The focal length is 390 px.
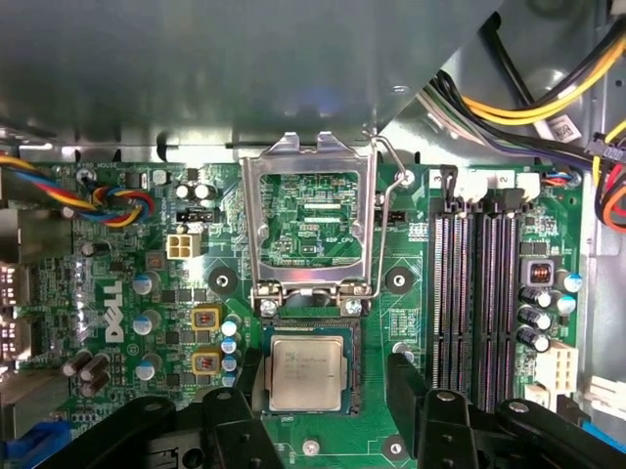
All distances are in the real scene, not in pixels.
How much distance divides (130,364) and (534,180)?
18.2cm

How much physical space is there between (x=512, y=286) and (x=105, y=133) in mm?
174

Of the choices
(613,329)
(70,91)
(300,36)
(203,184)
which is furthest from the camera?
(613,329)

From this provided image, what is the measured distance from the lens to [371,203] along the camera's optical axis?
0.14m

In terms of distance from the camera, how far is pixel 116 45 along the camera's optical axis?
0.232ft

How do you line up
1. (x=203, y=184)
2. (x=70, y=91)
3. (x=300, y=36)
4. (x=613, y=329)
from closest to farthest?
(x=300, y=36)
(x=70, y=91)
(x=203, y=184)
(x=613, y=329)

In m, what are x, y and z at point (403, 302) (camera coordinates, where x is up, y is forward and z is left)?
(-0.026, 0.168, -0.040)

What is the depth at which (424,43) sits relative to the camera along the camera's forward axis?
0.07 m

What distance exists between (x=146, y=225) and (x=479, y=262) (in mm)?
142

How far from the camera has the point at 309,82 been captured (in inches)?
3.60

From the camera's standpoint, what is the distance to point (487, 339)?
6.47 inches

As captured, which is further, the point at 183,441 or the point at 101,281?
the point at 101,281

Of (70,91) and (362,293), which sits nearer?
(70,91)

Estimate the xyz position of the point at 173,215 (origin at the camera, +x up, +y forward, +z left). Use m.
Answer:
(0.011, 0.163, 0.058)

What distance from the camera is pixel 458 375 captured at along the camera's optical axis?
0.17m

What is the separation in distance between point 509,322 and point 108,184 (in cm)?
17.9

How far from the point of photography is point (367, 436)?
0.563ft

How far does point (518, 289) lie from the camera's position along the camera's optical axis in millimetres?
169

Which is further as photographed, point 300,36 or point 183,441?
point 183,441

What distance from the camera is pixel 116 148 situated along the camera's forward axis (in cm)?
16.8

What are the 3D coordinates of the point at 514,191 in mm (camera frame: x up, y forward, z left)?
(19, 144, -76)

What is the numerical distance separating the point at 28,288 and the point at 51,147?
6.2 centimetres

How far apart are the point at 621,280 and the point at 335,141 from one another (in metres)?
0.16
